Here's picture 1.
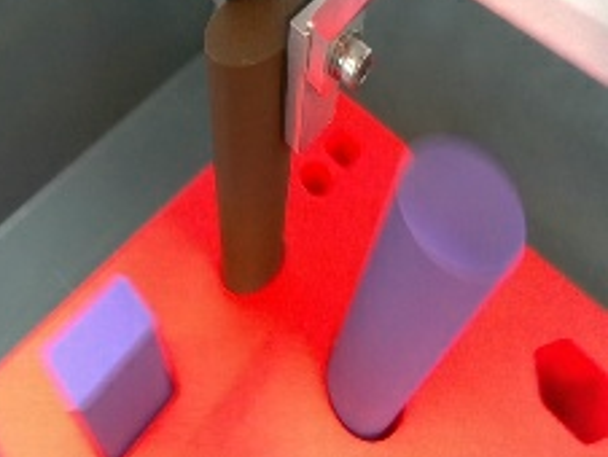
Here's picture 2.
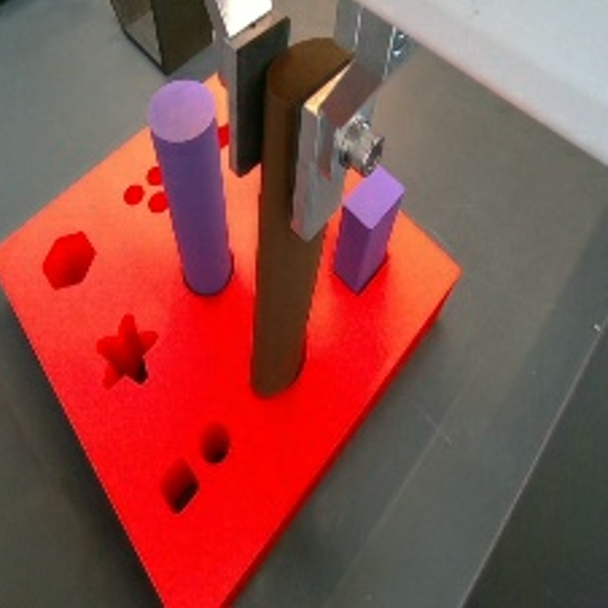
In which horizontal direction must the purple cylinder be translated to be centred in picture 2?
right

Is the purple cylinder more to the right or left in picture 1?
right

